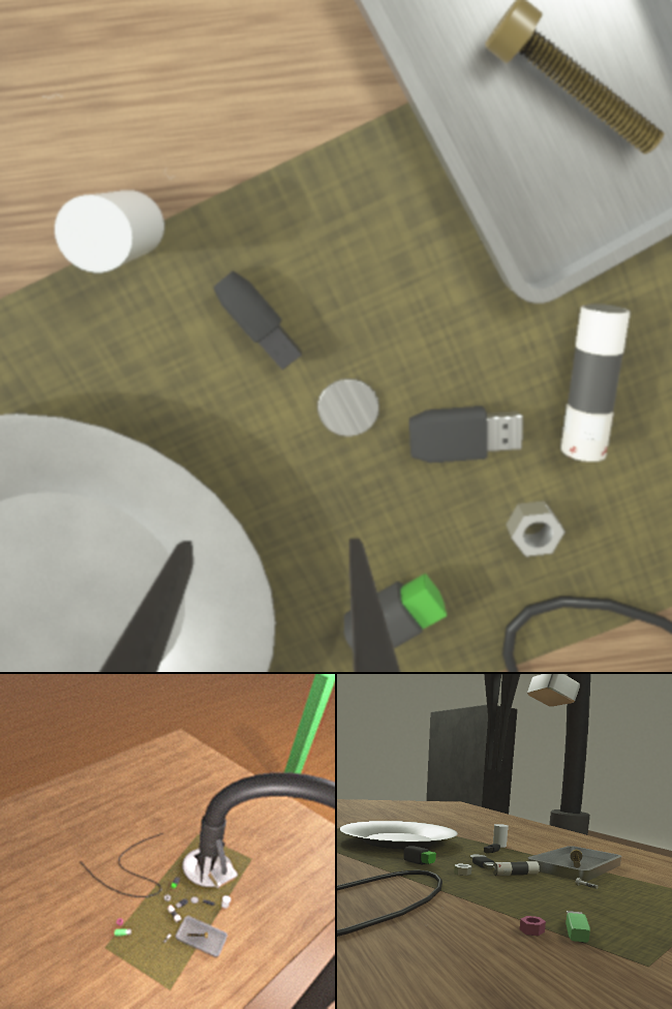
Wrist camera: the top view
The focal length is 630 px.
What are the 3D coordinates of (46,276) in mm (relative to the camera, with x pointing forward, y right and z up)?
(203, -92, 19)

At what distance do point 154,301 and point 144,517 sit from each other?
76mm

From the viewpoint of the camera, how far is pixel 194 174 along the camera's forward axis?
0.19 metres

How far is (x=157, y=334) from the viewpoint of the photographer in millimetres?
207

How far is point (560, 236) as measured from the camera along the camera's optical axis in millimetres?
193

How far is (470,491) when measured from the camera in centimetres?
22.1

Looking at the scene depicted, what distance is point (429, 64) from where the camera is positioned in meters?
0.18

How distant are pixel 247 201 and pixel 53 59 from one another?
67mm

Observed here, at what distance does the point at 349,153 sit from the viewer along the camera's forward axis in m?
0.19

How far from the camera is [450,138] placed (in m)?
0.18

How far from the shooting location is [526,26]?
0.16 meters

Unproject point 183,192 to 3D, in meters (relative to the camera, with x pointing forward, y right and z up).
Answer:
(0.195, -0.047, 0.044)

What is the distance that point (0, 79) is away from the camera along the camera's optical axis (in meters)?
0.19

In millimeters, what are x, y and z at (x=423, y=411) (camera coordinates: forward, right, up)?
(210, 29, -26)
